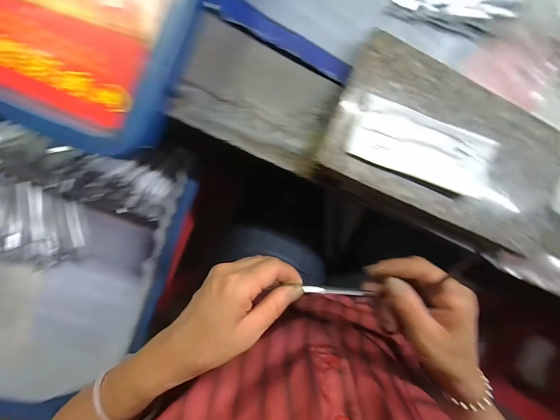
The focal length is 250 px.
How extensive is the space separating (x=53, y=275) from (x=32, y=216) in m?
0.096

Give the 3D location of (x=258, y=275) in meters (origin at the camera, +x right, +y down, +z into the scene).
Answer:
(-0.018, 0.053, 0.204)

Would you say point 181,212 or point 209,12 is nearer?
point 209,12

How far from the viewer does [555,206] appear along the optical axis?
278mm

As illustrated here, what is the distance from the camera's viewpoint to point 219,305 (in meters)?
0.192

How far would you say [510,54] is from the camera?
0.878 ft

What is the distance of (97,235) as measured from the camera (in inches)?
15.32

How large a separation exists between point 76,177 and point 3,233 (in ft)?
0.428

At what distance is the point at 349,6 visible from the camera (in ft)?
0.836

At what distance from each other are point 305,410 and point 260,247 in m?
0.230

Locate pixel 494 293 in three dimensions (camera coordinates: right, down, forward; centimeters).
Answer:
(75.8, 29.6, 89.2)

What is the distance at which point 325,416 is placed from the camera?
213mm

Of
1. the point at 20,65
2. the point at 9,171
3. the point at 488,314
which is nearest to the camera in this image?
the point at 20,65

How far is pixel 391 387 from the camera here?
24.5 cm

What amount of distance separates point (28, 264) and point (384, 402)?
50.3 centimetres

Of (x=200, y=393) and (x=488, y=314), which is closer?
(x=200, y=393)

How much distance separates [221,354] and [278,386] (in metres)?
0.078

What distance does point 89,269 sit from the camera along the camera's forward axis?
397mm

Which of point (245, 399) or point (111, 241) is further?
point (111, 241)

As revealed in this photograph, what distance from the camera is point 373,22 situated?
0.253m

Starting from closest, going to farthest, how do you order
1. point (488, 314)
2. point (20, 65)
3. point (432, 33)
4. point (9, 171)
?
point (20, 65) < point (432, 33) < point (9, 171) < point (488, 314)

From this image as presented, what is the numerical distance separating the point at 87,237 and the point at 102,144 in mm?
297

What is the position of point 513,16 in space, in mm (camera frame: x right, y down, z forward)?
(249, -206, 268)
